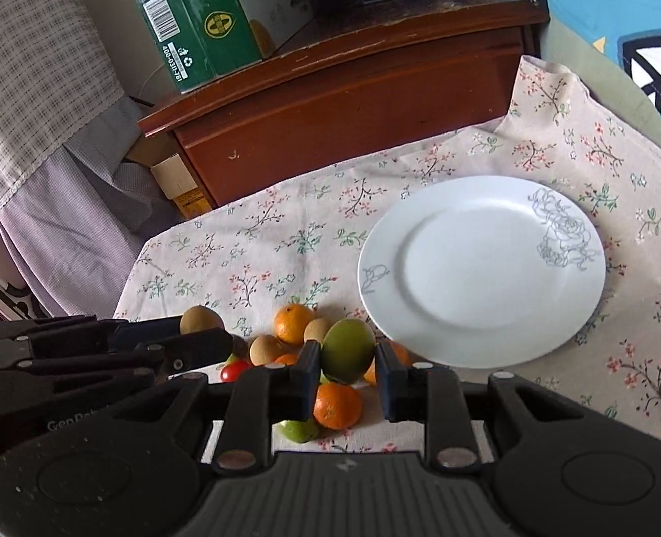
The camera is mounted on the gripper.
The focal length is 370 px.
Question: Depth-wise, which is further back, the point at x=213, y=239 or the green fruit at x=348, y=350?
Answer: I think the point at x=213, y=239.

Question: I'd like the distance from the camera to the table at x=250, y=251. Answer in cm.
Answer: 41.5 centimeters or so.

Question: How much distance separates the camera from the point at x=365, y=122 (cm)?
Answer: 41.4 centimeters or so.

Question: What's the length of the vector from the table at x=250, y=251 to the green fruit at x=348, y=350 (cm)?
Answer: Just about 29.8 centimeters.

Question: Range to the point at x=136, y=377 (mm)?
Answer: Roughly 121 millimeters.

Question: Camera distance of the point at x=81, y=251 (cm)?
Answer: It's about 58.7 centimeters away.

